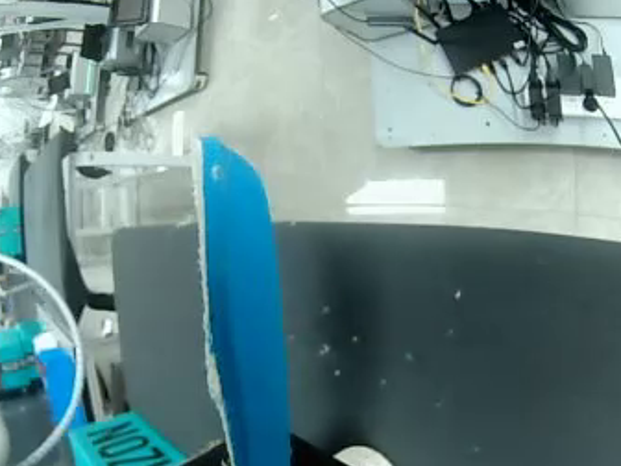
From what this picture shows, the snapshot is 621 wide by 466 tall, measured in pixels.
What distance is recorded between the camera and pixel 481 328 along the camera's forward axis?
24.8 centimetres

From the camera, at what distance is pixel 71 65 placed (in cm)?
254.4

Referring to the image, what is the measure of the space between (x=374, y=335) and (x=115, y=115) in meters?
2.837

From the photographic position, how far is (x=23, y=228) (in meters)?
2.164

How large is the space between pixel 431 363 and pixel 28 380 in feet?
6.564

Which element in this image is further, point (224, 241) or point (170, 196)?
point (170, 196)

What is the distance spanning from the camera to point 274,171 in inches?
57.22

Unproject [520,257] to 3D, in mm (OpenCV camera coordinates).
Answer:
(138, 11, 230)

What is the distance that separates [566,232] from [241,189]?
95.0 centimetres

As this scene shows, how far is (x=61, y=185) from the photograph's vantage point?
3.708 feet

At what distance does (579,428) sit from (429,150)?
92.3 centimetres

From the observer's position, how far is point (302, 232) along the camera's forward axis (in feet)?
1.192

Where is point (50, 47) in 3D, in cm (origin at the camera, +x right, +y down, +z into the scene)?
(-235.9, -192.8, 283.6)

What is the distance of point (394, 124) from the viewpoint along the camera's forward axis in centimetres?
101.6

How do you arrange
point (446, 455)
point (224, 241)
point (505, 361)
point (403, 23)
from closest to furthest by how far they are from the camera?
point (224, 241)
point (505, 361)
point (446, 455)
point (403, 23)

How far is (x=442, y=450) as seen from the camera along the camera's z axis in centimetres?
26.1

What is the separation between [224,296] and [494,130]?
3.027 feet

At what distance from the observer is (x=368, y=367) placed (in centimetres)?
31.2

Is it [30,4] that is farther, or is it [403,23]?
[30,4]

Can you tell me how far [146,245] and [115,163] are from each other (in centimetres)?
84.7

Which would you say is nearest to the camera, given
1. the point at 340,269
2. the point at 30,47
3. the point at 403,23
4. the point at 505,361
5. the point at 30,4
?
the point at 505,361

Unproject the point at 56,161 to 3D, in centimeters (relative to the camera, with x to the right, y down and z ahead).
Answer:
(-85.7, -28.4, 113.0)

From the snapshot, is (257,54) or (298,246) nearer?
(298,246)
